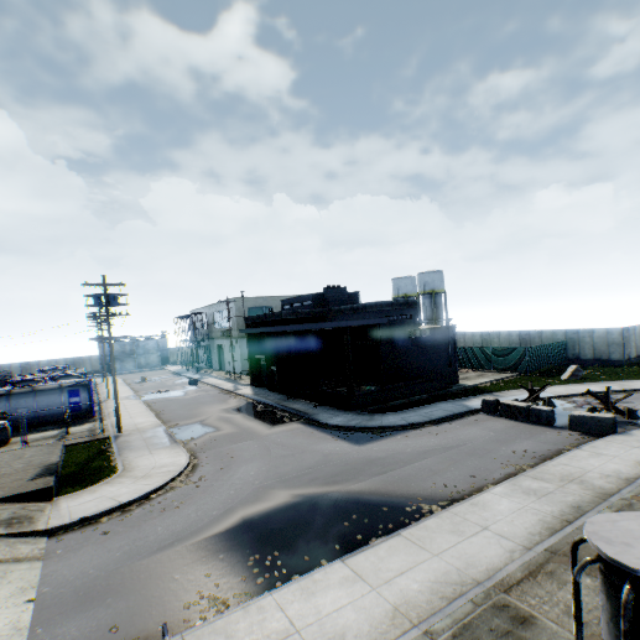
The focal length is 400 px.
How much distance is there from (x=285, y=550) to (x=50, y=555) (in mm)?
7015

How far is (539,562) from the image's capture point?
334 inches

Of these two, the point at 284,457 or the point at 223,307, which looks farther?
the point at 223,307

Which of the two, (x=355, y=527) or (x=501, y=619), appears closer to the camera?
(x=501, y=619)

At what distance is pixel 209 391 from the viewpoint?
41.3m

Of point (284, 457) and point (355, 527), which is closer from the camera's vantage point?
point (355, 527)

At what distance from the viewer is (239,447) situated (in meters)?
20.6

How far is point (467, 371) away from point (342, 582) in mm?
31590

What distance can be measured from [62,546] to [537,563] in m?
13.3

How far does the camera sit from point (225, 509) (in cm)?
1354

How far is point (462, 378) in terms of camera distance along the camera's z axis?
3429 centimetres

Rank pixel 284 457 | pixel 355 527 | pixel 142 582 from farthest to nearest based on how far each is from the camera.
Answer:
pixel 284 457 > pixel 355 527 > pixel 142 582

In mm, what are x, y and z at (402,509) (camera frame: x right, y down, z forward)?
(2643, 6048, 12114)

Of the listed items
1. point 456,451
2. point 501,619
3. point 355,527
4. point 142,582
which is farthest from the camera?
point 456,451

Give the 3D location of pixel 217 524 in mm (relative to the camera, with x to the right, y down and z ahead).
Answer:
(-3232, 6533, 12544)

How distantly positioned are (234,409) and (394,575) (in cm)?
2380

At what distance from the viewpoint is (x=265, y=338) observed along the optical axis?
121ft

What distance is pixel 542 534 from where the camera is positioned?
31.4 feet

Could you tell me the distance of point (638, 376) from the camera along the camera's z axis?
91.2ft

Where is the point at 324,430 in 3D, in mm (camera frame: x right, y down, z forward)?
(326, 6372, 22346)

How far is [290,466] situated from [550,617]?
11.6m

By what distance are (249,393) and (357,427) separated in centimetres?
1744

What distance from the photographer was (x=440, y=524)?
34.9 feet
